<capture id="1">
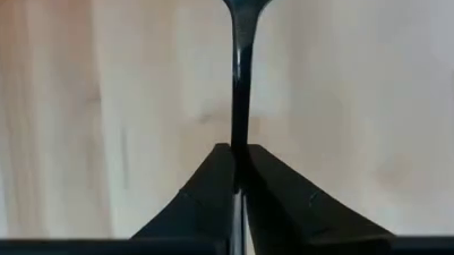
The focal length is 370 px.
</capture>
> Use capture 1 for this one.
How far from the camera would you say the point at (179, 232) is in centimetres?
6 centimetres.
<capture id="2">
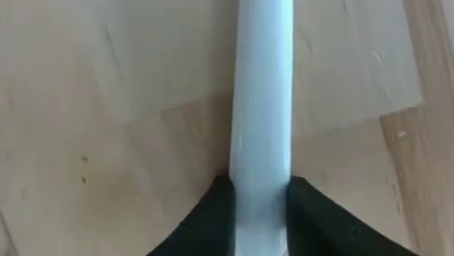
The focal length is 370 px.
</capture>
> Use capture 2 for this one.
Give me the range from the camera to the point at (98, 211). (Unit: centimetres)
11 centimetres.
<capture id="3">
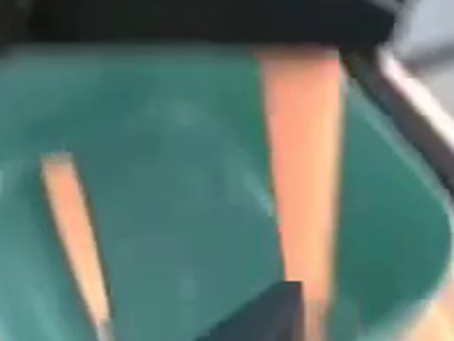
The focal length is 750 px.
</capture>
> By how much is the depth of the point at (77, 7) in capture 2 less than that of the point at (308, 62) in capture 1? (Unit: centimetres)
8 centimetres.
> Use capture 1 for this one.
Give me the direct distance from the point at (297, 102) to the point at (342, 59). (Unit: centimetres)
3 centimetres.
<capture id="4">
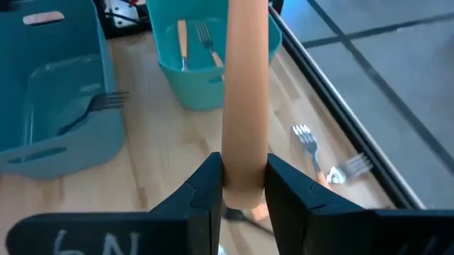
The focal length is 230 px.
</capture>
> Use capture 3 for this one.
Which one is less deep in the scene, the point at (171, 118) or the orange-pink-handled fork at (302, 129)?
The orange-pink-handled fork at (302, 129).
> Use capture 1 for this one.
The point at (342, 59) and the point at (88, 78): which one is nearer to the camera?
The point at (342, 59).
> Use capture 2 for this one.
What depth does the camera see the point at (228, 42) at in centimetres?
10 centimetres.
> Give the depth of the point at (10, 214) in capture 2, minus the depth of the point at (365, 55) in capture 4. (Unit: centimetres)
-162 centimetres.
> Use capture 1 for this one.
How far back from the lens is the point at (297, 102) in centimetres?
18 centimetres.
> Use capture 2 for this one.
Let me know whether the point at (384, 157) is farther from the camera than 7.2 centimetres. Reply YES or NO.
YES.
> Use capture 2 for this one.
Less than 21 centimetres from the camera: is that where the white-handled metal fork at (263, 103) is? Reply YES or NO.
YES.
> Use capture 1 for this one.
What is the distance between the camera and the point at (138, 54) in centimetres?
19 centimetres.
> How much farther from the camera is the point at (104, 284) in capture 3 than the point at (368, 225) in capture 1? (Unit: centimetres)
36 centimetres.
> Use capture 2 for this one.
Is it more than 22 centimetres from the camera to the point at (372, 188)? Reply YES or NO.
NO.
